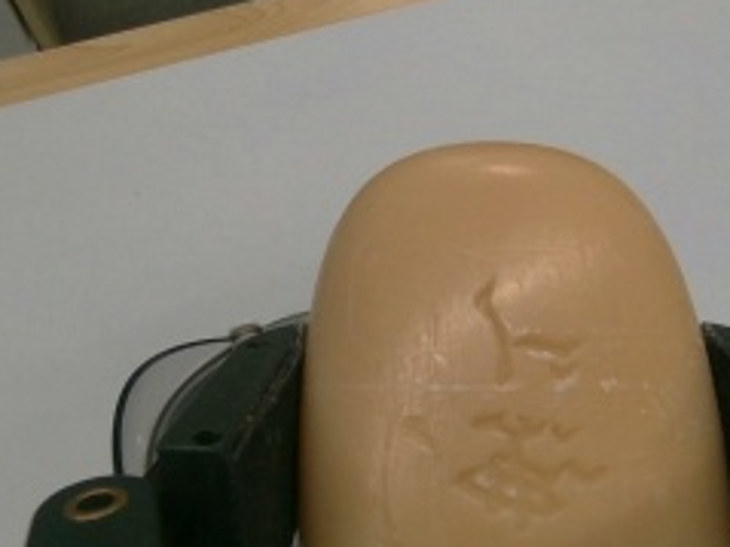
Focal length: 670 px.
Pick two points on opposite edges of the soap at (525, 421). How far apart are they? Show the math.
True size ≈ 5.2 cm
Endpoints: (303, 421), (716, 421)
Apparent size = 716 - 303 = 413 px
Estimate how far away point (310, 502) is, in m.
0.082
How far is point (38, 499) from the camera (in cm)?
21.8
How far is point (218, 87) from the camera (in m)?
0.336
